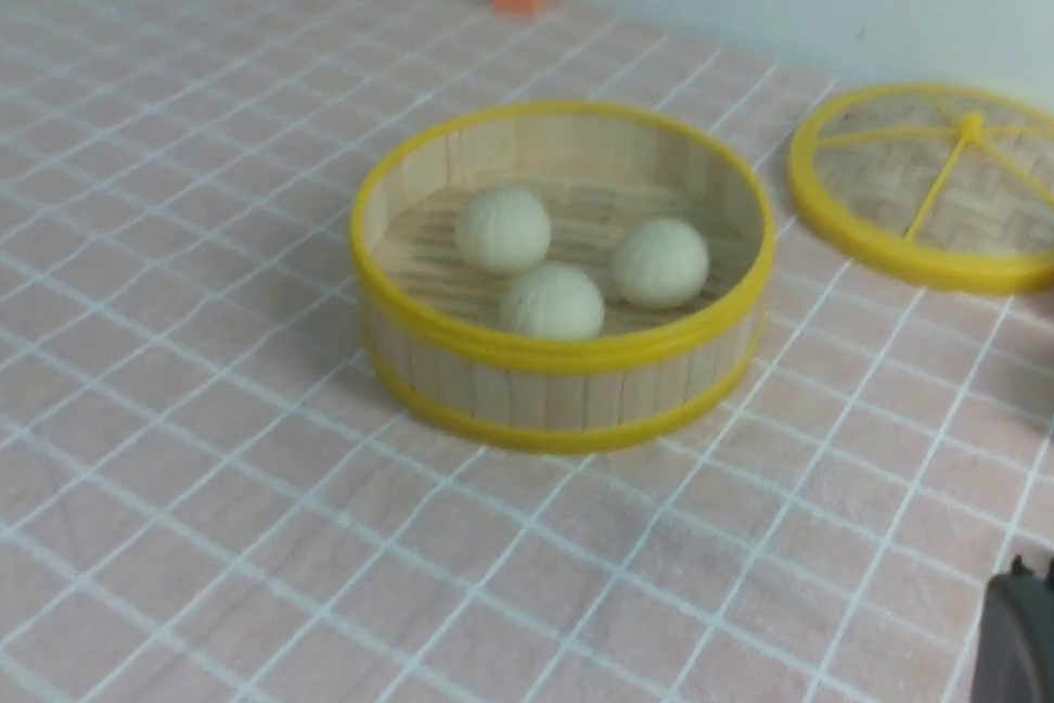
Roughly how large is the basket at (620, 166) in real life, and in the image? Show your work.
True size ~ 19.9 cm
Edges: (359, 277), (767, 277)
Size in the image = 767 - 359 = 408 px
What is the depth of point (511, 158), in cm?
59.5
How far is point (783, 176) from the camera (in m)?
0.673
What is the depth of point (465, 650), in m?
0.410
